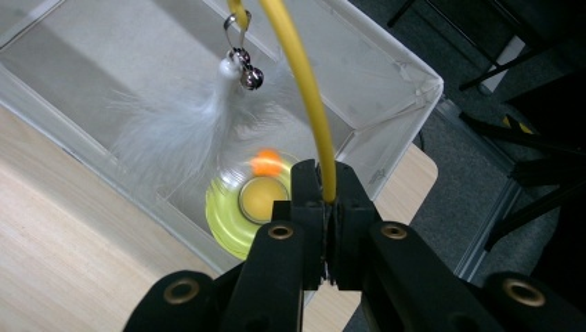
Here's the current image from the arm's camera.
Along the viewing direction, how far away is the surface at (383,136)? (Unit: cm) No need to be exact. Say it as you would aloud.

thirty-six centimetres

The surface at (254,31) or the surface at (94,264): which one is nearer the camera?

the surface at (94,264)

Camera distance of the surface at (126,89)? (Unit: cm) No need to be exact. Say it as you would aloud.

forty-two centimetres

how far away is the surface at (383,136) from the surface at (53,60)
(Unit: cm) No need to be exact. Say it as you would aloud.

forty-five centimetres

